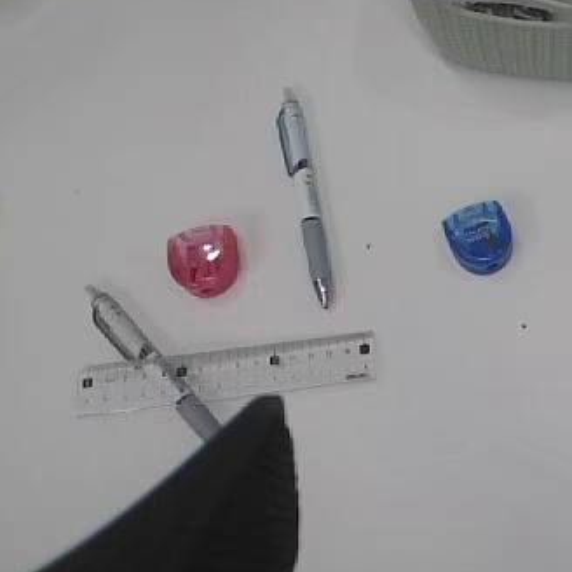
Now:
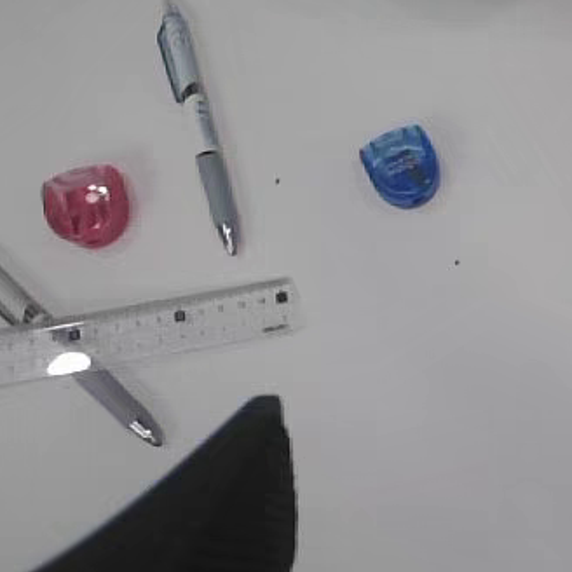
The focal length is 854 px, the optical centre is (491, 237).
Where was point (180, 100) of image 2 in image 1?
[291, 173]
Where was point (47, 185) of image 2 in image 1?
[172, 240]
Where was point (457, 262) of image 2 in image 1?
[524, 325]
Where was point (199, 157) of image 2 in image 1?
[303, 222]
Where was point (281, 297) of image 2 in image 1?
[364, 348]
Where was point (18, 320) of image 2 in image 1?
[134, 356]
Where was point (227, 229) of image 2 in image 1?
[322, 286]
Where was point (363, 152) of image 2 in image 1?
[446, 223]
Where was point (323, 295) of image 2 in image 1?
[402, 349]
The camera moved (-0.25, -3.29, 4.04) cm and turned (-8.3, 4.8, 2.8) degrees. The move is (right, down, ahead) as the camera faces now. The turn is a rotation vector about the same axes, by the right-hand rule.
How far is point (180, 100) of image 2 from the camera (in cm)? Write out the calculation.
Same point in image 1: (291, 173)
Lens distortion: small
Corrected for the turn = (291, 173) rotated by (8.3, -4.8, -2.8) degrees = (202, 55)
Disparity in y = 55 - 100 = -45 px
Pixels from centre = 55 - 237 = -182 px
Depth = (focal length * move down - pixels from centre * move ahead) / disparity = (854 * (-3.29) - (-182) * 4.04) / (-45) = (-2809.66 - (-735.28)) / (-45) = -2074.38 / (-45) = 46.1 cm
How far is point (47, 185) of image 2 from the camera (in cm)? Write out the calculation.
Same point in image 1: (172, 240)
Lens distortion: small
Corrected for the turn = (172, 240) rotated by (8.3, -4.8, -2.8) degrees = (82, 131)
Disparity in y = 131 - 185 = -54 px
Pixels from centre = 131 - 237 = -106 px
Depth = (focal length * move down - pixels from centre * move ahead) / disparity = (854 * (-3.29) - (-106) * 4.04) / (-54) = (-2809.66 - (-428.24)) / (-54) = -2381.42 / (-54) = 44.1 cm
